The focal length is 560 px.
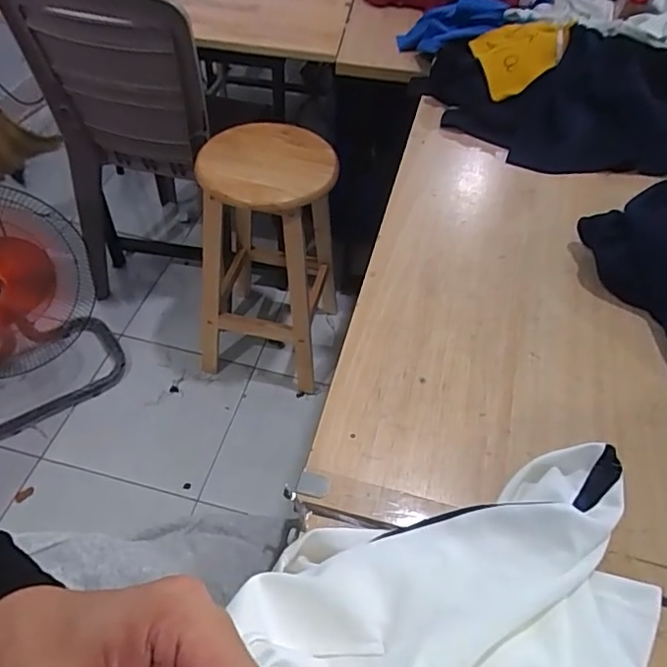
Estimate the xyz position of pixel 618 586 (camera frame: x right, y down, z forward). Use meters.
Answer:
(0.228, 0.203, 0.449)

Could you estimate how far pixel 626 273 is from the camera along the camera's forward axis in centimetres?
67.2

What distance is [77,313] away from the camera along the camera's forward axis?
1798mm

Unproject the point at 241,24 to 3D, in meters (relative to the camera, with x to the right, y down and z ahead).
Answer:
(-0.233, -0.784, 1.419)

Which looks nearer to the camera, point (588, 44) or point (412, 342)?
point (412, 342)

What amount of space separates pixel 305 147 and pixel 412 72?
0.967 ft

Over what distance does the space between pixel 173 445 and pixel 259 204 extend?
711 mm

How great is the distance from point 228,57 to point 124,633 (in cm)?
131.5

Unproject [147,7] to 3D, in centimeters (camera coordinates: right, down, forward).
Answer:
(-35.9, -62.7, 107.8)

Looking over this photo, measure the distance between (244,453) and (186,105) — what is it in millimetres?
855

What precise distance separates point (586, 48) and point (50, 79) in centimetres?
115.6

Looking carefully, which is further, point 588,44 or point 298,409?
point 298,409

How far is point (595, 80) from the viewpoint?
2.846ft

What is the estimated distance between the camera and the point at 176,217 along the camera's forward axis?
2.15 m

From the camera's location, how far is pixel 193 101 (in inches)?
49.12

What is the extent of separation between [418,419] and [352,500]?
112 millimetres

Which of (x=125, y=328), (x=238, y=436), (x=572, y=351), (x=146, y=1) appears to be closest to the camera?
(x=572, y=351)

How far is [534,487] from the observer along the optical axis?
0.51 metres

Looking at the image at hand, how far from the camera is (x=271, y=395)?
61.80 inches

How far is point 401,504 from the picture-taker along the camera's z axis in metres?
0.50

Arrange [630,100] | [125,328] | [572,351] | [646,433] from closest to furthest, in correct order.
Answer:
1. [646,433]
2. [572,351]
3. [630,100]
4. [125,328]

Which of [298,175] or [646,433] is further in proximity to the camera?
[298,175]

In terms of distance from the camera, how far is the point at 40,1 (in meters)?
1.13
